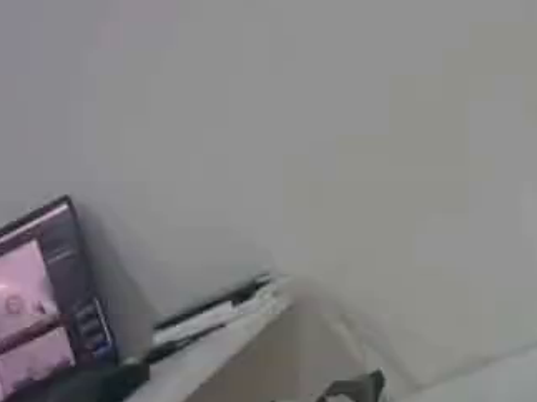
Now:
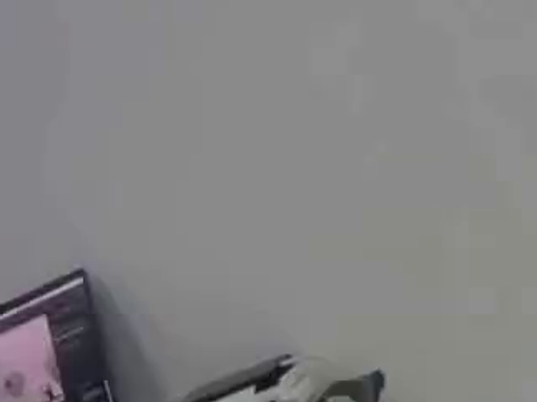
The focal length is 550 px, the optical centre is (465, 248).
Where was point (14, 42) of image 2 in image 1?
out of view
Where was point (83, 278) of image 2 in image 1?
[69, 204]
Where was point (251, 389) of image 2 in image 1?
[229, 303]
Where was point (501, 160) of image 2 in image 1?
[458, 80]
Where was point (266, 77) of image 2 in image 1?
[229, 2]
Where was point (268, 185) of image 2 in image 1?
[237, 110]
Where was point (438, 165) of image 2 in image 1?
[398, 87]
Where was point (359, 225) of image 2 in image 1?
[326, 147]
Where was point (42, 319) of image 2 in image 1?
[33, 243]
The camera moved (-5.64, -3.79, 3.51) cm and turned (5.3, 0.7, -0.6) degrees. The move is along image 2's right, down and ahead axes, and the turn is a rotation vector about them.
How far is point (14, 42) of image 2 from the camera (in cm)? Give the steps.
In image 1: out of view, so can't triangulate
Depth ~ 69.4 cm
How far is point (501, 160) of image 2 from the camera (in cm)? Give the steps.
In image 1: (458, 80)
Lens distortion: small
With the camera's turn undone = (458, 80) rotated by (-5.3, -0.7, 0.6) degrees = (453, 134)
Disparity in x = 453 - 501 = -48 px
Pixels from centre = 453 - 465 = -12 px
Depth = (focal length * move right - pixels from centre * move ahead) / disparity = (550 * (-5.64) - (-12) * 3.51) / (-48) = (-3102 - (-42.12)) / (-48) = -3059.88 / (-48) = 63.7 cm
